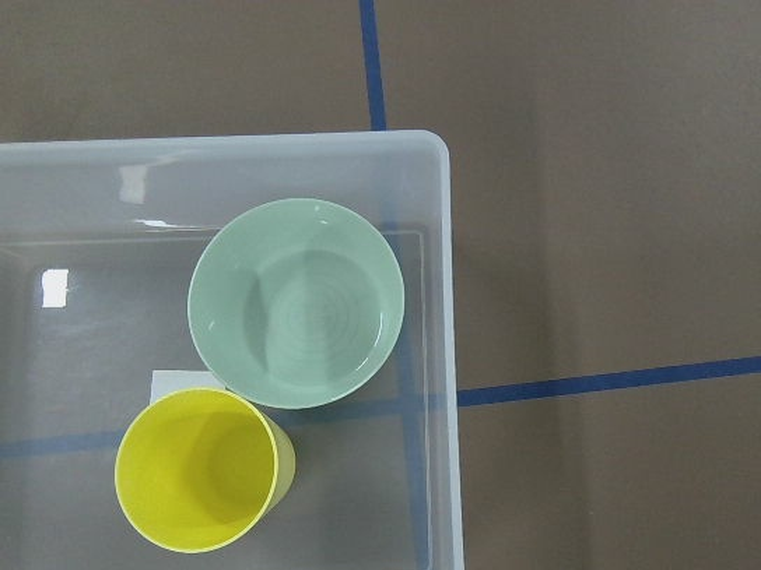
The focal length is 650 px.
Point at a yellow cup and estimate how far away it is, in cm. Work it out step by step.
Location: (203, 464)
Opposite edges: (137, 529), (257, 410)
Span in the image = √((257 - 137)² + (529 - 410)²) = 169 px
True span ≈ 9.2 cm
Distance = focal length · true span / span in the image = 650 · 9.2 / 169 = 35.4 cm
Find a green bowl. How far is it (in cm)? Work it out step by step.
Location: (297, 287)
Opposite edges: (188, 303), (403, 303)
Span in the image = 403 - 188 = 215 px
True span ≈ 12.2 cm
Distance = focal length · true span / span in the image = 650 · 12.2 / 215 = 36.9 cm
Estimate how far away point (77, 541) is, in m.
0.38
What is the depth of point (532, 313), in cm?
40.7
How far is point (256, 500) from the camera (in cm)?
38.2
